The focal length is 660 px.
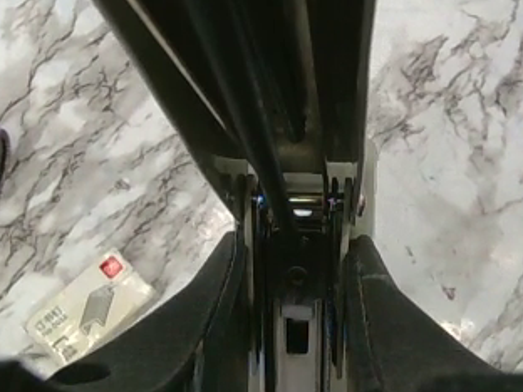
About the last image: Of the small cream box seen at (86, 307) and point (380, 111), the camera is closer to the small cream box seen at (86, 307).
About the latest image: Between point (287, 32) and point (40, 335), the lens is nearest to point (287, 32).
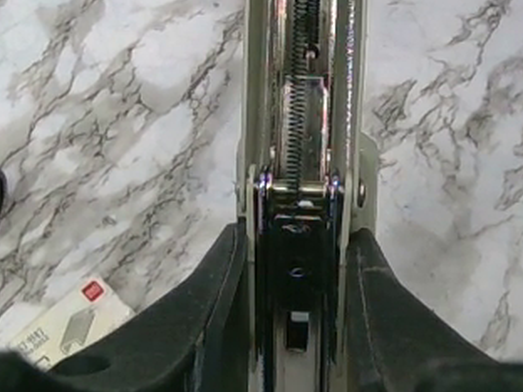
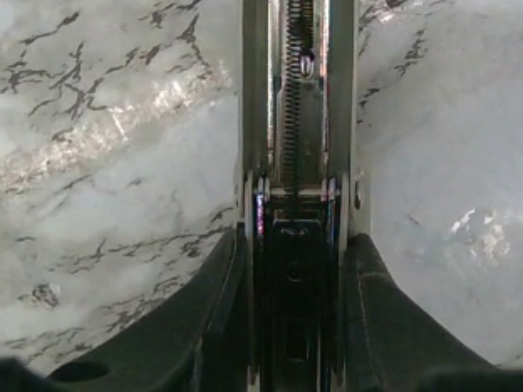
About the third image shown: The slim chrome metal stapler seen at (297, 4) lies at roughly 12.2 cm from the camera.
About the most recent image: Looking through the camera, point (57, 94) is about 17.1 cm away.
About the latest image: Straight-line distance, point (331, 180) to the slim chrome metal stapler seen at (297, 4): 3.4 cm.
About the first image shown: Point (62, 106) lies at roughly 35.6 cm from the camera.
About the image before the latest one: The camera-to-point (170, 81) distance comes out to 41.4 cm.
